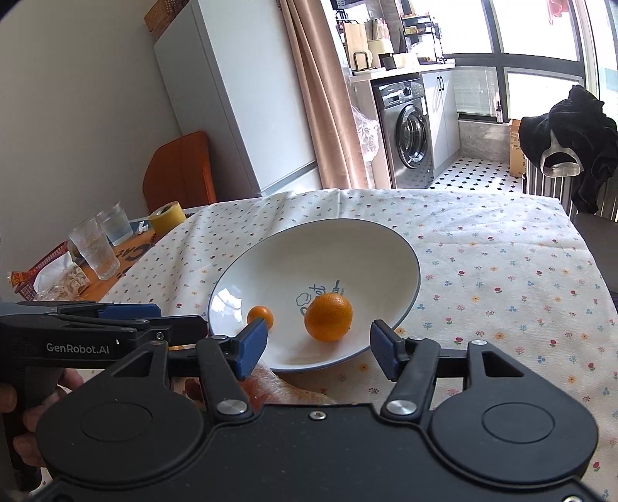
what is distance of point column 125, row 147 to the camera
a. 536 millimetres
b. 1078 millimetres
b.
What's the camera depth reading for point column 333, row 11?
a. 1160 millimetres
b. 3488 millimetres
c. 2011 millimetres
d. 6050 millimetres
a.
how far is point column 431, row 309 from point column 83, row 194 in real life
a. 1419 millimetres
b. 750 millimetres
a.
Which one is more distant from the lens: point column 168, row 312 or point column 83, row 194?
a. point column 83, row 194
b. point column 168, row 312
a.
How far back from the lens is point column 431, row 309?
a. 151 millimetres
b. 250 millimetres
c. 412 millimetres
b.
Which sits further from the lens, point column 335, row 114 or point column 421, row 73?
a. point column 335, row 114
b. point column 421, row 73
b.
